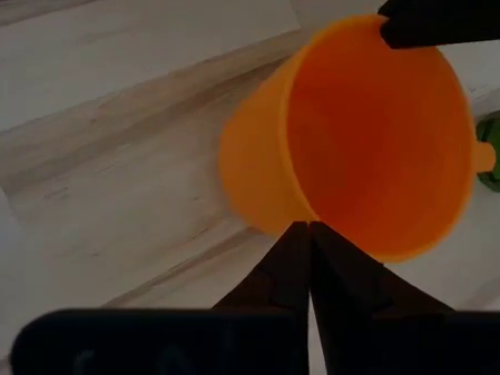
<question>on the wrist cam picture how far up or down is the small orange mug from where the fingers aim
Give it in centimetres.</question>
<answer>0.4 cm up</answer>
<question>Is the small orange mug located at the right of the gripper, in this picture?
a. No b. Yes</question>
<answer>b.</answer>
<question>How far forward of the tool tip is the small orange mug, along the tool axis?
a. 8.5 cm b. 6.0 cm</question>
<answer>a.</answer>
